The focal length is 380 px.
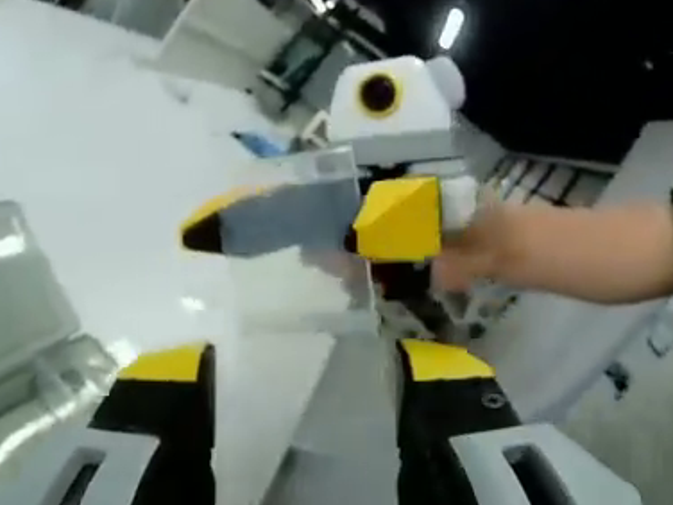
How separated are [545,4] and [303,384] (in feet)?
11.982

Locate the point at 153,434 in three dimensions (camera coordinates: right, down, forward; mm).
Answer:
(-35, 39, 64)

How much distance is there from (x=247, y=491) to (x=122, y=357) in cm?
16.3

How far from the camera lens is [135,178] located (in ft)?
1.676

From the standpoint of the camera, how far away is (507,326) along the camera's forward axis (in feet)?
9.086

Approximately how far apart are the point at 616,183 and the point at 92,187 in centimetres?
340.9

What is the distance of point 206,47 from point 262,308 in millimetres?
1303

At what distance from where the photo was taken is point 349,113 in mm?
217

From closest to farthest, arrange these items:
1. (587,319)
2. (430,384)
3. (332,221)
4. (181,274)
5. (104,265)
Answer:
(430,384), (332,221), (104,265), (181,274), (587,319)

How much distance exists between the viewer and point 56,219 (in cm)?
33.4

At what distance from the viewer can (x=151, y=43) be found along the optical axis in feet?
3.968

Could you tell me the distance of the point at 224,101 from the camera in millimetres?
1274

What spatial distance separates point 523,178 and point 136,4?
17.815 feet

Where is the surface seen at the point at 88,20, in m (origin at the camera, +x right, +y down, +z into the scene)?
(-0.820, -0.738, 0.886)

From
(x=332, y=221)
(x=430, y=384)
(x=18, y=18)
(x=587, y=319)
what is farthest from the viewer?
(x=587, y=319)

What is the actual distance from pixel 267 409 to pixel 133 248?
24.0 cm

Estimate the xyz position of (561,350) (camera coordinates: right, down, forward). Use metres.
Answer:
(1.437, 0.685, 2.091)

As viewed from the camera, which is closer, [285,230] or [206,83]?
[285,230]

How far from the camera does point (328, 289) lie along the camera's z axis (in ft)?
0.399

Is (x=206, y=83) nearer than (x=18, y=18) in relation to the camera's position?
No

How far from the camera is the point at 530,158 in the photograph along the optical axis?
5.515 metres

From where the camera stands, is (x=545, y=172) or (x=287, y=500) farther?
(x=545, y=172)

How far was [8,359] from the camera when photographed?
0.176 metres
